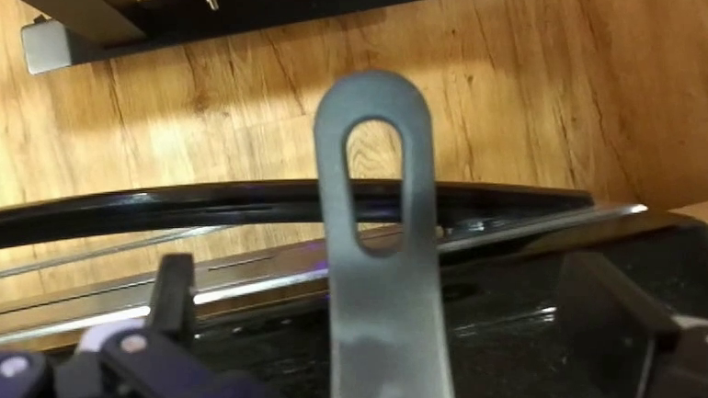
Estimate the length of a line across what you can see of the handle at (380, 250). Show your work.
Physical size ≈ 2.7 cm
Edge pixels: (327, 254), (437, 247)
Size in the image = √((437 - 327)² + (254 - 247)²) = 110 px
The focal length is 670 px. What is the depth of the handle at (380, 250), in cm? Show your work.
Distance from the camera = focal length · physical size / size in the image = 670 · 2.7 / 110 = 16.4 cm
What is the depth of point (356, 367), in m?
0.17
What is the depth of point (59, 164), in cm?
121.0
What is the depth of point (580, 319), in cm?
15.1
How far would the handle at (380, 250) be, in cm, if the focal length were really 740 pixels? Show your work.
Distance from the camera = focal length · physical size / size in the image = 740 · 2.7 / 110 = 18.2 cm
